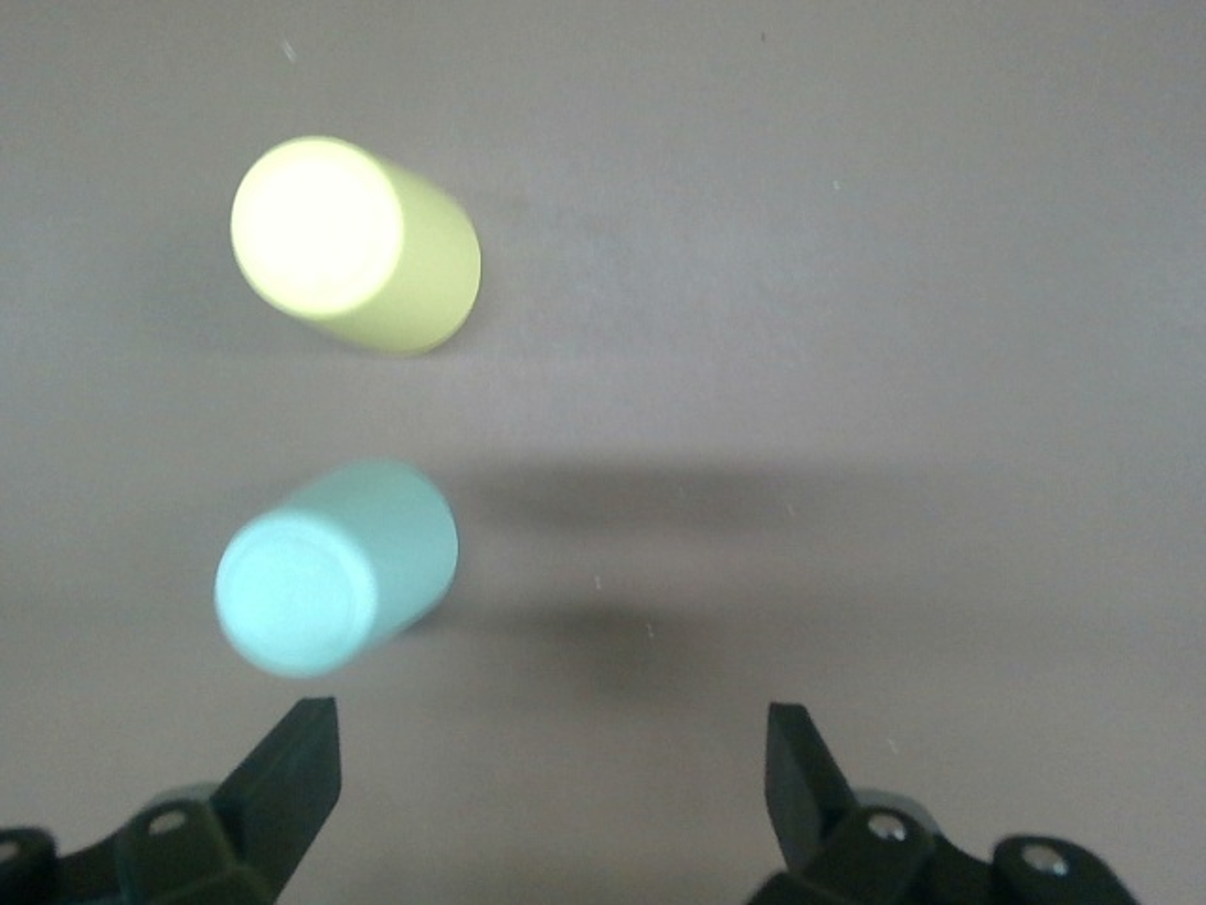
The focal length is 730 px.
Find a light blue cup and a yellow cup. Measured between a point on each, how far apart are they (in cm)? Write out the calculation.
Light blue cup: pixel (349, 560), depth ≈ 24.0 cm
Yellow cup: pixel (349, 244), depth ≈ 23.1 cm
Gap across the image ≈ 10.2 cm
Depth gap = 24.0 − 23.1 = 0.9 cm
Straight-line distance = √(gap across the image² + depth gap²) = √(10.2² + 0.9²) = 10.2 cm
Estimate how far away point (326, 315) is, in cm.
23.9
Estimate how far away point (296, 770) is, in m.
0.13
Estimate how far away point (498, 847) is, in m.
0.34
